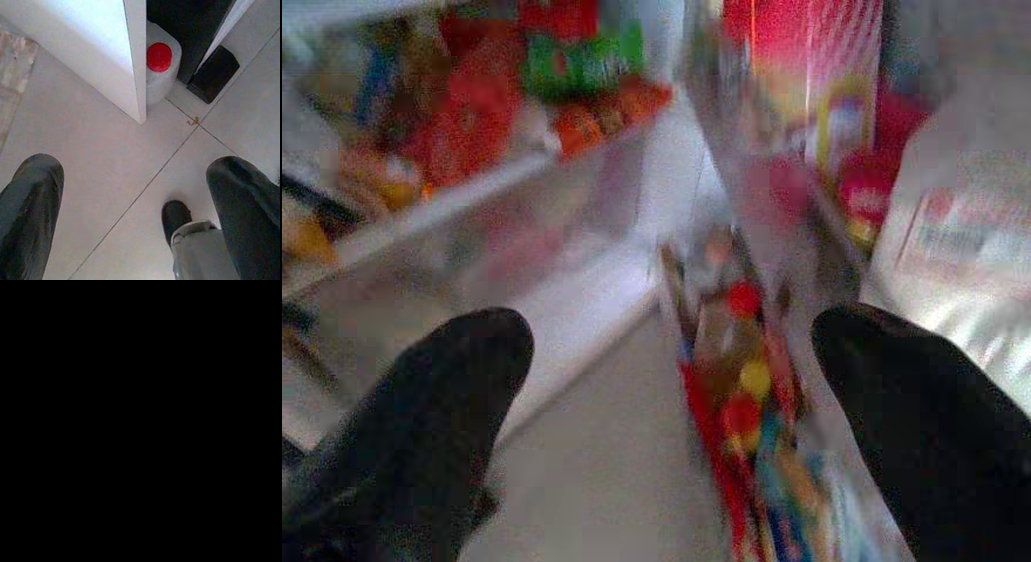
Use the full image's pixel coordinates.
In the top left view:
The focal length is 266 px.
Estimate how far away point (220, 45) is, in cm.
57.9
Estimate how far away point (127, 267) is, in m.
0.644
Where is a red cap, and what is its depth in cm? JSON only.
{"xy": [161, 59], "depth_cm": 39.5}
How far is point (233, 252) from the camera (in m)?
0.089
